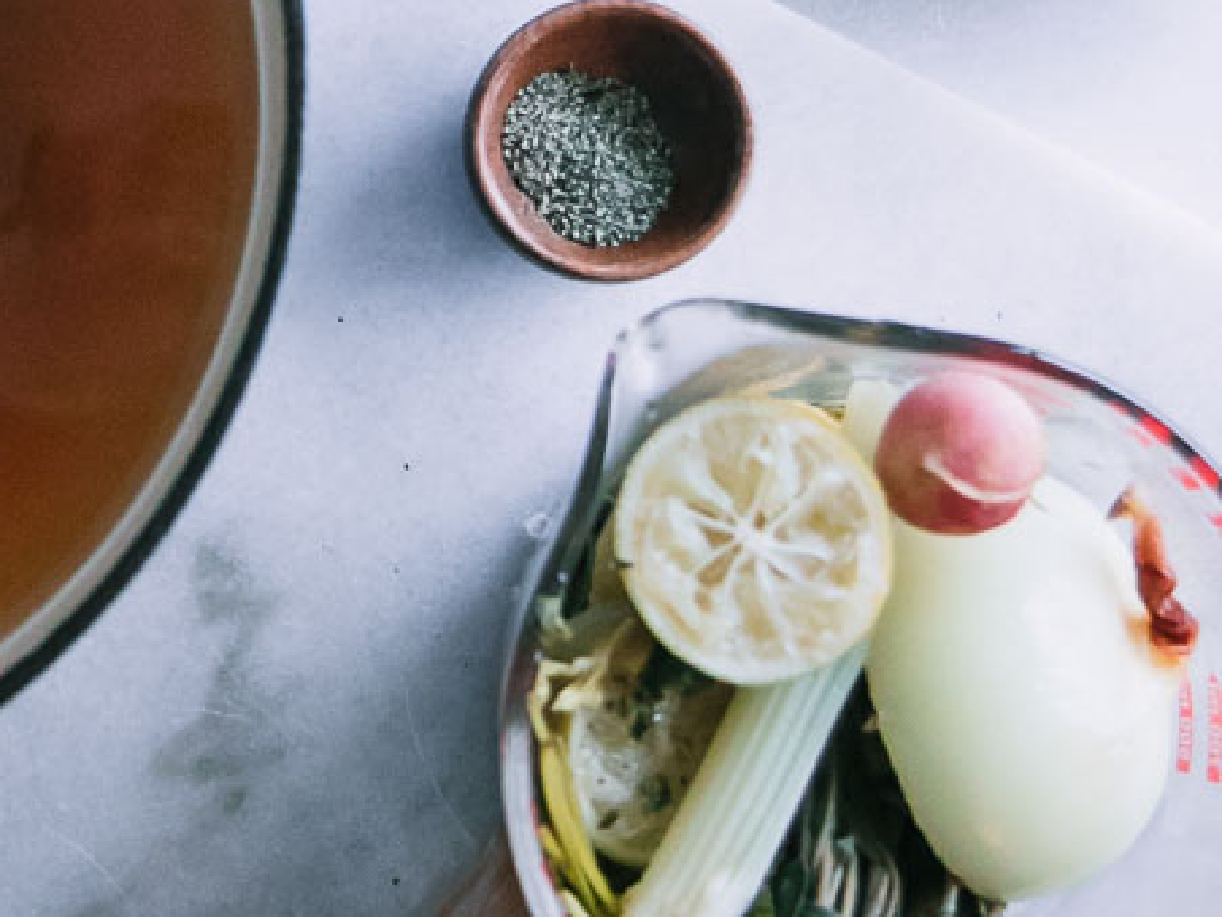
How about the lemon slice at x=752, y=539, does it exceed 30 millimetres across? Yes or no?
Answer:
yes
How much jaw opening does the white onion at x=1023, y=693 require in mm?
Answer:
71 millimetres
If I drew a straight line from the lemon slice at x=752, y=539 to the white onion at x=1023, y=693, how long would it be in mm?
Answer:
53 millimetres
